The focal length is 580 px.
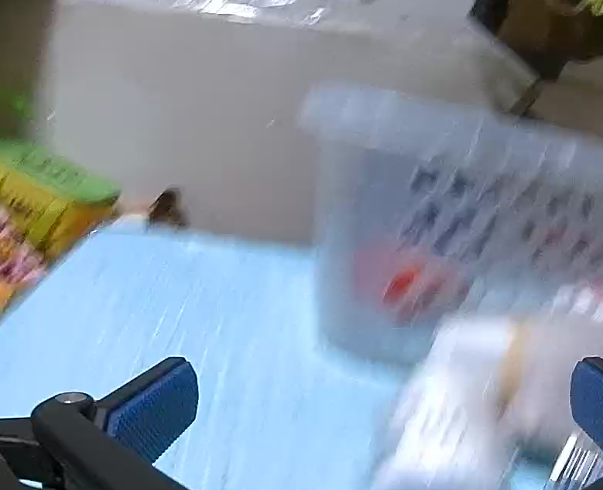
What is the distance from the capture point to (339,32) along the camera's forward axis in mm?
1019

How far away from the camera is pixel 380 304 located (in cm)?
26.7

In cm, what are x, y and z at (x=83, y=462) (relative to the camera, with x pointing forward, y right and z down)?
(7.8, -3.4, 3.2)

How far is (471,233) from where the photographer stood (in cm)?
24.9

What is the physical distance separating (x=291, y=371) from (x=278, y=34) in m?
0.882

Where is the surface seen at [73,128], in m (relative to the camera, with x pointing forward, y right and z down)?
(1.086, -0.467, -0.228)

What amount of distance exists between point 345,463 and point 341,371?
0.238 feet

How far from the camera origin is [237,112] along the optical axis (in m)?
1.068

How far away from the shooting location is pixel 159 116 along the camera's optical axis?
107.6 cm

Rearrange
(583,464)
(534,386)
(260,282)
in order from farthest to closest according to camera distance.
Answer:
(260,282), (534,386), (583,464)

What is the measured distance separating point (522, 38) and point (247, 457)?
2.665 ft

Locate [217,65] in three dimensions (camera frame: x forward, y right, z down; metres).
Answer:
(1.046, -0.165, -0.336)

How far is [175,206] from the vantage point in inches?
43.95

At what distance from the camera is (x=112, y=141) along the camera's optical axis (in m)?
1.090

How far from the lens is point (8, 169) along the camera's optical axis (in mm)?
955

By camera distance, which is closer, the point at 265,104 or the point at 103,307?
the point at 103,307

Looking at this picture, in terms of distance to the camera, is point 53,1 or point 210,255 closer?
point 210,255

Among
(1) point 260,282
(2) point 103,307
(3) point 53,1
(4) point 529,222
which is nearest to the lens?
(4) point 529,222

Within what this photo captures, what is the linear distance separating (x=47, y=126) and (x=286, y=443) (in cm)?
106.2

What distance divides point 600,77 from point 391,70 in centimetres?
43.0

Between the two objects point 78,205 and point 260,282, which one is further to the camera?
point 78,205

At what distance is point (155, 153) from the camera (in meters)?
1.094

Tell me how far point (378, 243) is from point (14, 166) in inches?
36.31
